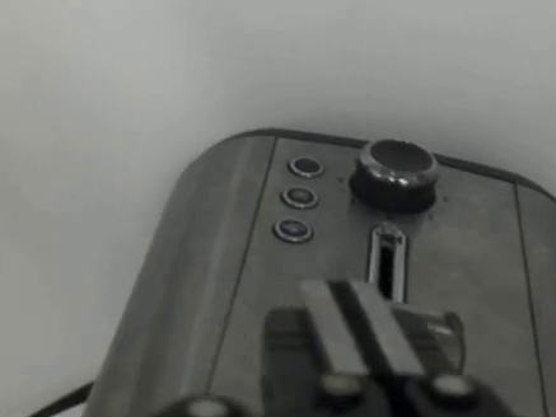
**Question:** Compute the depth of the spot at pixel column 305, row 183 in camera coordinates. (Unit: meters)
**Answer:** 0.307 meters.

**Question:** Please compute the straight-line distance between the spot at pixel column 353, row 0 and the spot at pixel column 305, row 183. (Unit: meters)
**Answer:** 0.069 meters.

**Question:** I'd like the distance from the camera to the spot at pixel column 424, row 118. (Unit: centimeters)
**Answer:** 34.4 centimeters.

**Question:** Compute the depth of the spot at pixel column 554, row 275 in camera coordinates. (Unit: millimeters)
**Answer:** 292 millimeters.

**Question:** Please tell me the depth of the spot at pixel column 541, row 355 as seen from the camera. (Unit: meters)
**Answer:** 0.255 meters.

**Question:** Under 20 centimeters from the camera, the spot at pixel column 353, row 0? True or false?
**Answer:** False.

